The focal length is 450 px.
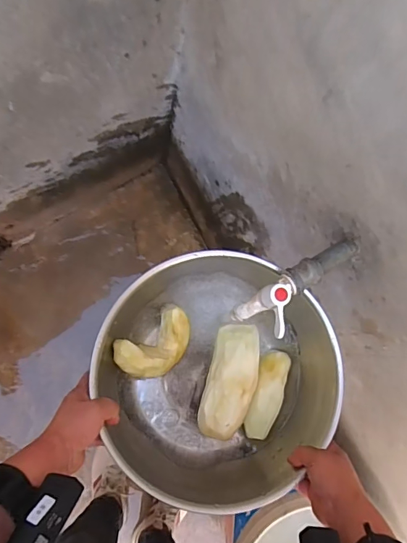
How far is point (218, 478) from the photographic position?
1.913 ft

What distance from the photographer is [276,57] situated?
532mm

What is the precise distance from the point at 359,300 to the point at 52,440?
42.4 cm

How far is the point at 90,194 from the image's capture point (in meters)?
1.137

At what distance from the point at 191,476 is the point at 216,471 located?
3.4cm

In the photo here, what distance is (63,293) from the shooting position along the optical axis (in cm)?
113.9

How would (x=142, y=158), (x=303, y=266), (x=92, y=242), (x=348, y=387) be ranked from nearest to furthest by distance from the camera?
(x=303, y=266)
(x=348, y=387)
(x=142, y=158)
(x=92, y=242)

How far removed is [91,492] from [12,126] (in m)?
0.790

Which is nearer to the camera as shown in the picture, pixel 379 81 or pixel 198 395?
pixel 379 81

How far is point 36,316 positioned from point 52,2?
0.765m

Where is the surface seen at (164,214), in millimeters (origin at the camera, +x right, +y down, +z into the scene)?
(-100, -142, 1162)

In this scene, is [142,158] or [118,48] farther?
[142,158]

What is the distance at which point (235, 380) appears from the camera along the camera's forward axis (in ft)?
1.849

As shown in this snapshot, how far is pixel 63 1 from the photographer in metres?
0.535

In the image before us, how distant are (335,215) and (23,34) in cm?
42.6

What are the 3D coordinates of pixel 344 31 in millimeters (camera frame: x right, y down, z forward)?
(125, -209, 415)

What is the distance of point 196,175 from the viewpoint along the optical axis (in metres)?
0.967

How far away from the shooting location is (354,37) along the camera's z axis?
0.407m

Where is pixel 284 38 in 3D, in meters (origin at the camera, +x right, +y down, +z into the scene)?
(0.086, -0.245, 0.500)

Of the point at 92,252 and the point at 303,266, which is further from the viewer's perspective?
the point at 92,252

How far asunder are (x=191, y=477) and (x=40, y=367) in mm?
647

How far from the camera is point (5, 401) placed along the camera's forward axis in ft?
3.512

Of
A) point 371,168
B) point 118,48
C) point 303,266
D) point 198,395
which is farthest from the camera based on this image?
point 118,48
